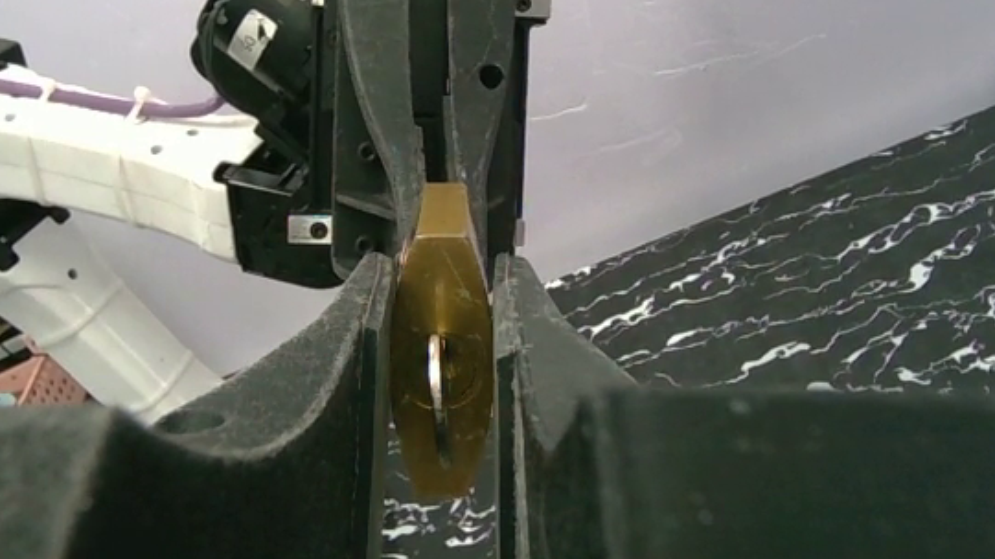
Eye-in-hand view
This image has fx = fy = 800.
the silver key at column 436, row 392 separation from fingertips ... 3 cm.
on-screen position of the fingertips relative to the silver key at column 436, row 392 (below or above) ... Above.
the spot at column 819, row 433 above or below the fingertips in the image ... Below.
